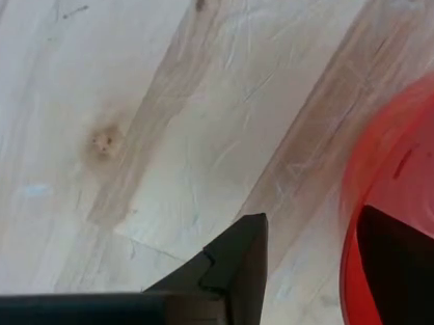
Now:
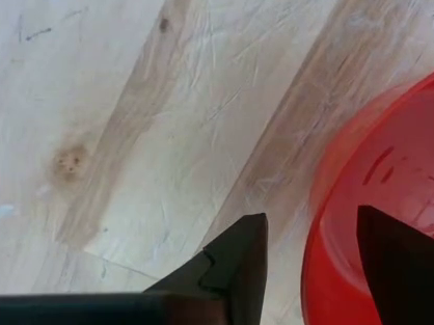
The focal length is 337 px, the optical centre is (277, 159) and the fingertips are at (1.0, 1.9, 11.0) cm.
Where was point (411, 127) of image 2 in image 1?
out of view
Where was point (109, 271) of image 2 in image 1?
[138, 253]
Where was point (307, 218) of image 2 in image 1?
[339, 205]
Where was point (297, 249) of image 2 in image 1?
[326, 237]
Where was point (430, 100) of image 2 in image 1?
out of view
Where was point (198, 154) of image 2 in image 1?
[230, 136]
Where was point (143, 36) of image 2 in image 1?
[179, 16]
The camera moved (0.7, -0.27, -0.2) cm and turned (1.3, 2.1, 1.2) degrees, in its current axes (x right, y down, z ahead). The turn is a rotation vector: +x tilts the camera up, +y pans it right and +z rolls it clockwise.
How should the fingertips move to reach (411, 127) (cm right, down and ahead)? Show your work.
Same point in image 1: out of view, so can't triangulate
Depth by eye: about 12.1 cm
Right of the camera = (x - centre x) * depth / focal length = (411 - 277) * 12.1 / 337 = 4.8 cm
Down from the camera = (y - centre y) * depth / focal length = (127 - 159) * 12.1 / 337 = -1.1 cm
Offset = (right, down, depth) - fingertips = (4.8, -1.1, 12.1) - (1.0, 1.9, 11.0) = (3.8, -3.0, 1.1) cm
Between the fingers? no
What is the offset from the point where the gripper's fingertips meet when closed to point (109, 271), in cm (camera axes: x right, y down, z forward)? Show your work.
Same point in image 1: (138, 253)
Lens distortion: small
Without the rotation = (138, 253) rotated by (-1.3, -2.1, -1.2) degrees = (124, 266)
Parallax in x = 124 - 109 = 15 px
Pixels from centre = 124 - 277 = -153 px
Depth = (focal length * move right - pixels from centre * move ahead) / parallax = (337 * 0.7 - (-153) * (-0.2)) / 15 = (235.9 - 30.6) / 15 = 205.3 / 15 = 13.7 cm
Right of the camera = (x - centre x) * depth / focal length = (109 - 277) * 13.7 / 337 = -6.8 cm
Down from the camera = (y - centre y) * depth / focal length = (271 - 159) * 13.7 / 337 = 4.6 cm
Offset = (right, down, depth) - fingertips = (-6.8, 4.6, 13.7) - (1.0, 1.9, 11.0) = (-7.8, 2.7, 2.7) cm
Between the fingers? no
